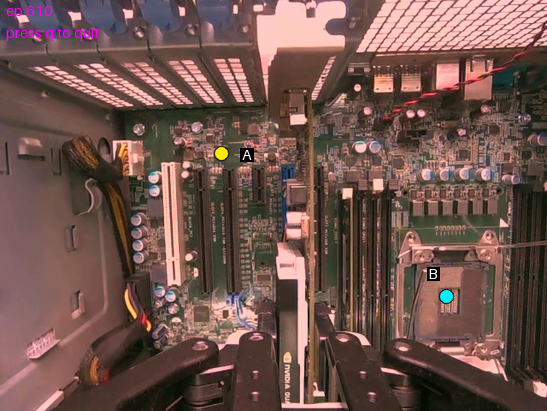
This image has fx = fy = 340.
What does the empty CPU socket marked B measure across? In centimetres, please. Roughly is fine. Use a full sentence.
The empty CPU socket marked B is approximately 8 centimeters in width.

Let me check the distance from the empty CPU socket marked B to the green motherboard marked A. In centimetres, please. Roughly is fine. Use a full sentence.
distance from the empty CPU socket marked B to the green motherboard marked A is roughly 19 centimeters

